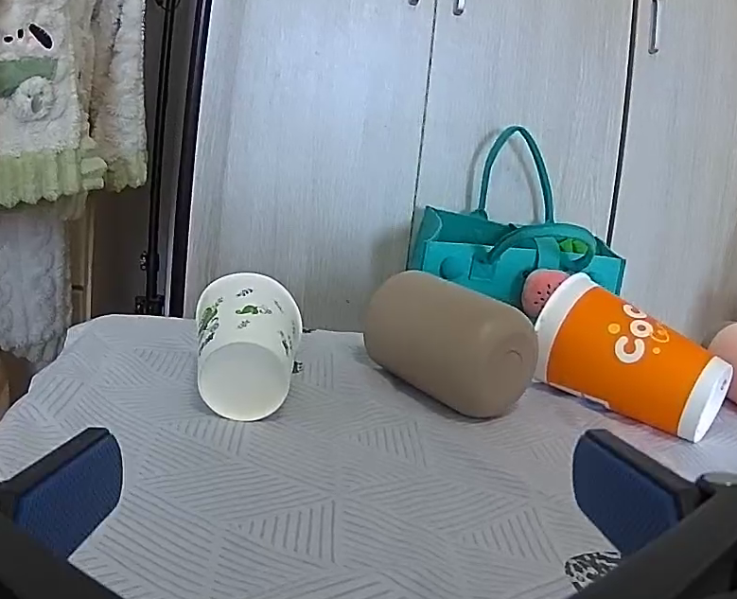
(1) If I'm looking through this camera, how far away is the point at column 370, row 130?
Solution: Approx. 105.2 centimetres
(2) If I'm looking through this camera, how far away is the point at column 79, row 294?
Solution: Approx. 114.2 centimetres
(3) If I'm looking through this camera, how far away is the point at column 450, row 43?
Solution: Approx. 103.8 centimetres
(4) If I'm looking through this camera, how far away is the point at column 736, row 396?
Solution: Approx. 51.5 centimetres
